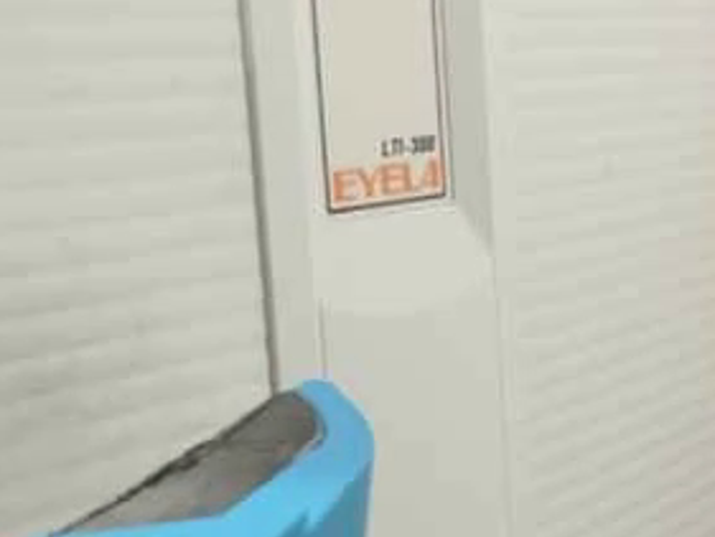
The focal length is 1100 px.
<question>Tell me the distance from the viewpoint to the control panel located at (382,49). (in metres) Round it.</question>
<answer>About 0.22 m</answer>
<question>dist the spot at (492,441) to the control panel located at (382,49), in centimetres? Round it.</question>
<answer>About 9 cm</answer>
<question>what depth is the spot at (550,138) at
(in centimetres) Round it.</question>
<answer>About 25 cm</answer>
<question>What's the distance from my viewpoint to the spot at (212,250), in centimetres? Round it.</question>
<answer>About 20 cm</answer>
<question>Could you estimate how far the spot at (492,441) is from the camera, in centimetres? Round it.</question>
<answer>About 25 cm</answer>
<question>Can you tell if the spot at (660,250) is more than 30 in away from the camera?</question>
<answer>No</answer>
